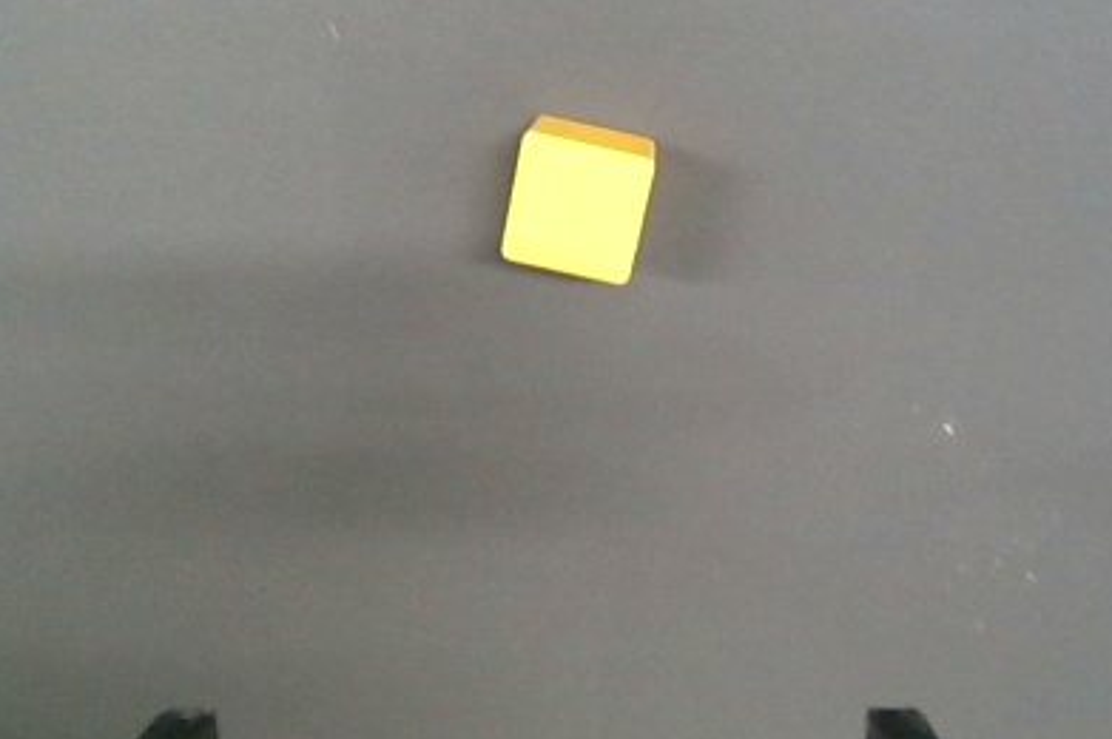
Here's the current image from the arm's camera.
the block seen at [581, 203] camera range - 40.9 centimeters
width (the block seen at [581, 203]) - 5.3 centimeters
